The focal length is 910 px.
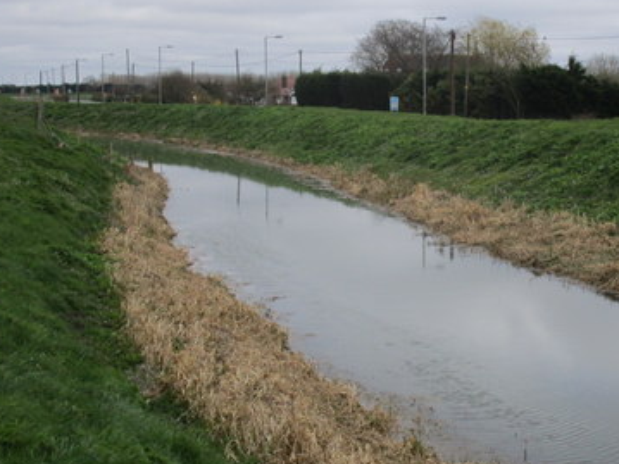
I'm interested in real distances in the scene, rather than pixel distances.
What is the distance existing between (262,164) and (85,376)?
131 ft

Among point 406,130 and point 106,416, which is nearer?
point 106,416

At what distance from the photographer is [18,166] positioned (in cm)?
2119

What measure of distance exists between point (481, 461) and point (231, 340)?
389cm

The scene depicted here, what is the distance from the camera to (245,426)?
8050mm

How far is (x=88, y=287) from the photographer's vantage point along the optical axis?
12896 mm

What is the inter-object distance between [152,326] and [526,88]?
42.7 meters

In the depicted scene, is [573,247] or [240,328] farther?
[573,247]

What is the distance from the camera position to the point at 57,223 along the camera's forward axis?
650 inches

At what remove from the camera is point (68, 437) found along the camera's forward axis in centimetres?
645

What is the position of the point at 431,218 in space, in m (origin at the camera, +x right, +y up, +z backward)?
(3.53, 0.40, -26.07)

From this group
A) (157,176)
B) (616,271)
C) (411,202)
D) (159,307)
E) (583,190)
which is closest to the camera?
(159,307)

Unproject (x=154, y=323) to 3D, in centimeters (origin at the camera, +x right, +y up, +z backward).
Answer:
(-184, -108, -1117)

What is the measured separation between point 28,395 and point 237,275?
11.9 metres

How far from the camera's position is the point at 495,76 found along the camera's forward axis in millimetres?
54402

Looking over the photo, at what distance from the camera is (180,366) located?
9.55 meters

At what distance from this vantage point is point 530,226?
22276 millimetres

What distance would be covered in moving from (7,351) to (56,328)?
1.78 metres

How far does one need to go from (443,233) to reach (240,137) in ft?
122

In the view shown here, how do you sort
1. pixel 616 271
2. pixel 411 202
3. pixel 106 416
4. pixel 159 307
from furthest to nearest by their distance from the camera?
pixel 411 202 → pixel 616 271 → pixel 159 307 → pixel 106 416

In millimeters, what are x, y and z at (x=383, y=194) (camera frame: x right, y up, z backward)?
(2590, 1326, -31650)

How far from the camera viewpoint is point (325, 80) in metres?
77.3

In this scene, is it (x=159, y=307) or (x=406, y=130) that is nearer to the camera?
(x=159, y=307)
